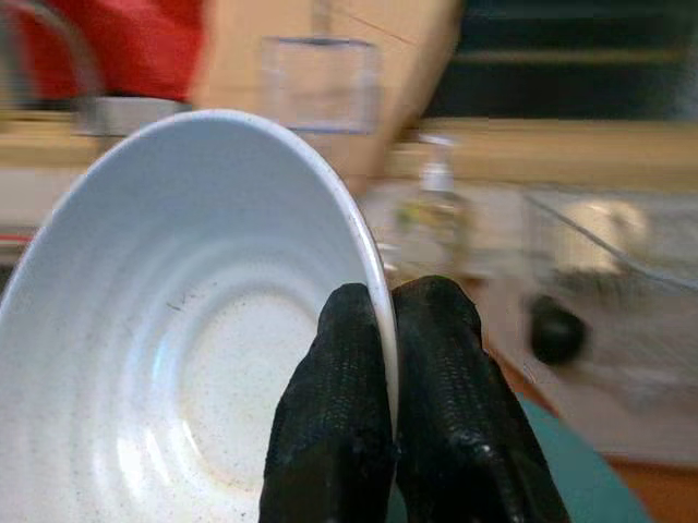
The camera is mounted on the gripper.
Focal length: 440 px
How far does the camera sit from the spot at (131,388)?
Approximately 6.5 inches.
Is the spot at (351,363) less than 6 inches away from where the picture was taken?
yep
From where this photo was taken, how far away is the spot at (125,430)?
About 6.3 inches from the camera.
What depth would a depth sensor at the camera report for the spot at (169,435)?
The camera is 6.2 inches from the spot at (169,435).
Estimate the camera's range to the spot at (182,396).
6.4 inches, roughly.
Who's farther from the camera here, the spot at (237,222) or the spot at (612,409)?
Looks like the spot at (612,409).
